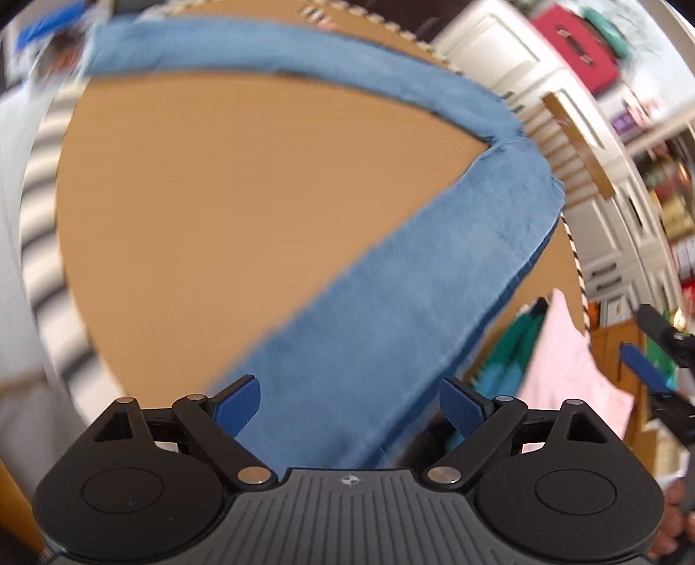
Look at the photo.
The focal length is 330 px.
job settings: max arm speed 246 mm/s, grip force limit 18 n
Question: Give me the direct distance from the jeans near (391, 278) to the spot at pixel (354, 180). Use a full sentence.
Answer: The segment joining the jeans near (391, 278) and the spot at pixel (354, 180) has a length of 3.8 inches.

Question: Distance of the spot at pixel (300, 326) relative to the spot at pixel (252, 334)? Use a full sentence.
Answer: A straight line from the spot at pixel (252, 334) to the spot at pixel (300, 326) would be 1.2 inches long.

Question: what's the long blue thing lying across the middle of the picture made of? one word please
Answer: denim

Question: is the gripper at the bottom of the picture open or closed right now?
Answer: the gripper is open.

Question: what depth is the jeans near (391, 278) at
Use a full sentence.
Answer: The jeans near (391, 278) appear at a camera distance of 9.9 inches.

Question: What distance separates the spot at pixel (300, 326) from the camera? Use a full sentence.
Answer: From the look of it, the spot at pixel (300, 326) is 7.9 inches from the camera.

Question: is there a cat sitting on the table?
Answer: no, there's no cat on the table.

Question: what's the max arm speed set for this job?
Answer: 246 mm/s

